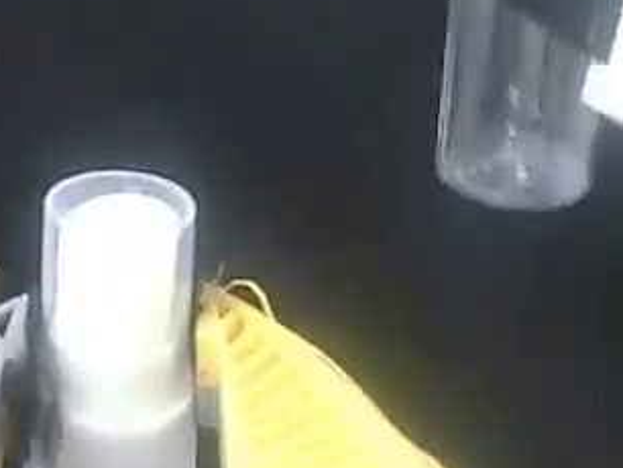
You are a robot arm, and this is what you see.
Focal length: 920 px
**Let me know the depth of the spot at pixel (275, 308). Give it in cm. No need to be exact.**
33

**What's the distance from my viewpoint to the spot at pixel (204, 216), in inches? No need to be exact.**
13

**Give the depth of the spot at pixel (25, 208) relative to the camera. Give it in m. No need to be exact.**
0.32

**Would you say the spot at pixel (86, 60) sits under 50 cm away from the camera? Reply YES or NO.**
YES

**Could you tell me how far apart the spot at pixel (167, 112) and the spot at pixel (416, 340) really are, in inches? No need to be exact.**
5

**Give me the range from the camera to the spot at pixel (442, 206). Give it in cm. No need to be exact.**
37

